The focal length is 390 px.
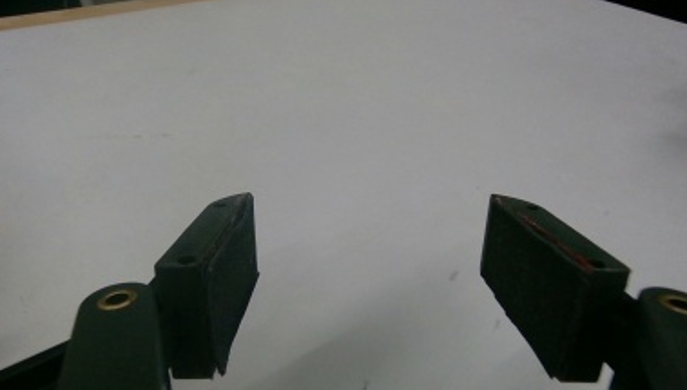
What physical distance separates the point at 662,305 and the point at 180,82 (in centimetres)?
24.5

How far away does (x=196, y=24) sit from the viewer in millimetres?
303

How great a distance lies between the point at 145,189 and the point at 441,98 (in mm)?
174

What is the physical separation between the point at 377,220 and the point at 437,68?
0.155 metres

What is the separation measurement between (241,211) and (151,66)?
20.4 centimetres

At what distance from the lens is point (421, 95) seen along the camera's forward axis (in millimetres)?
246

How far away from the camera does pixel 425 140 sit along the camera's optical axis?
0.211 m

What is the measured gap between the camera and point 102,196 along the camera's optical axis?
16.4cm

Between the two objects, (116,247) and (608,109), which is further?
(608,109)

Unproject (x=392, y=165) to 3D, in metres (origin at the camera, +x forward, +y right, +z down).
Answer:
(0.193, 0.024, -0.014)

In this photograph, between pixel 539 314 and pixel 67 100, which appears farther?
pixel 67 100

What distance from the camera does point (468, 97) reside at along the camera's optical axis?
0.816ft

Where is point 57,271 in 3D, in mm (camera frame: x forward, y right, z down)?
(136, -102, 27)

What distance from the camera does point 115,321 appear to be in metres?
0.061

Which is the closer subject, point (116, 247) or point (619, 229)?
point (116, 247)

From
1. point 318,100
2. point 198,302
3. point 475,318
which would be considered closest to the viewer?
point 198,302

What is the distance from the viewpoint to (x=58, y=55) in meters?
0.253

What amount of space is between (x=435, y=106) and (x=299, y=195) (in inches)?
4.39

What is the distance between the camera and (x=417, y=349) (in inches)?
4.97

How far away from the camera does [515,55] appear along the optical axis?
299mm

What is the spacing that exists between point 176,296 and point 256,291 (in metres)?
0.070

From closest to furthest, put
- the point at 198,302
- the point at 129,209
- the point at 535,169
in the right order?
the point at 198,302, the point at 129,209, the point at 535,169

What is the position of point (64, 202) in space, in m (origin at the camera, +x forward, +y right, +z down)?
(0.160, -0.117, 0.003)
